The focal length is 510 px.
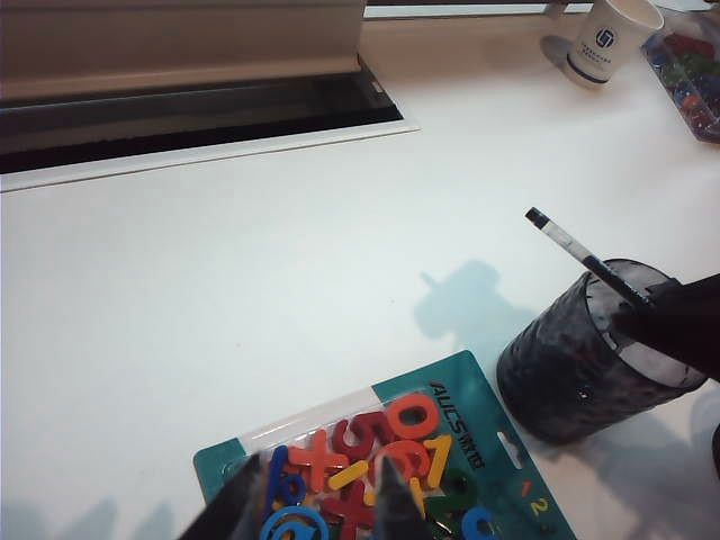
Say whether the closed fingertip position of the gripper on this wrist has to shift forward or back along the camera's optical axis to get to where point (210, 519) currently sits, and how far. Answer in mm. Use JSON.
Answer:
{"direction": "back", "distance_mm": 17}

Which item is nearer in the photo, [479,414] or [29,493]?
[29,493]

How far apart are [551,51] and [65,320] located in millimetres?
574

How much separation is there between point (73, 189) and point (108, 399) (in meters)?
0.141

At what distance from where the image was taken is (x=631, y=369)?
0.801ft

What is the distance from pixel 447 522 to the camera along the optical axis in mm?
264

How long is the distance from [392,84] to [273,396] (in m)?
0.319

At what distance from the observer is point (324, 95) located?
443 millimetres

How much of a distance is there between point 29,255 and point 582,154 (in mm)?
467

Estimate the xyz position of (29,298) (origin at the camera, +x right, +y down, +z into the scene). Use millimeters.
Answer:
(-184, 15, 278)

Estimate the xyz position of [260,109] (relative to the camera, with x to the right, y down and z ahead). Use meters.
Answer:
(-0.088, -0.130, 0.410)

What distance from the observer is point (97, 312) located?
0.934 feet

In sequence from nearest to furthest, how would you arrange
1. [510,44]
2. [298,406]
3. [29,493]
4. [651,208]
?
[29,493] < [298,406] < [651,208] < [510,44]

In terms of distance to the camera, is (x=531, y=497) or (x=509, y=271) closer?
(x=531, y=497)

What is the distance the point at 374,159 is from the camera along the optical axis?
1.366ft

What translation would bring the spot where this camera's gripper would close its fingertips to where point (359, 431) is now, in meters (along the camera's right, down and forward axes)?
(0.004, 0.049, 0.183)

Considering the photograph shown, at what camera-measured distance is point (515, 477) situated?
30.0cm

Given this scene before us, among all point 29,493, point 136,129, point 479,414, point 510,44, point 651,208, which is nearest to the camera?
point 29,493

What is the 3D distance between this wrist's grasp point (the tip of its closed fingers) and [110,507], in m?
0.194

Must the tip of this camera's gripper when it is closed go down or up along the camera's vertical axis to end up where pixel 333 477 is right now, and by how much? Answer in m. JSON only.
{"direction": "down", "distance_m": 0.067}

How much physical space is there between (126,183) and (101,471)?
0.181 metres

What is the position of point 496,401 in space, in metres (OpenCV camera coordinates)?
(0.080, 0.082, 0.324)

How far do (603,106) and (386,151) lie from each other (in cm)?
29.5

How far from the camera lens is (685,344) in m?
0.239

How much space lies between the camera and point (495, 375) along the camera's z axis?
0.335m

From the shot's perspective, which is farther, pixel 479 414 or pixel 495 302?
pixel 495 302

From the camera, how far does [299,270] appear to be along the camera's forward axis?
1.106 ft
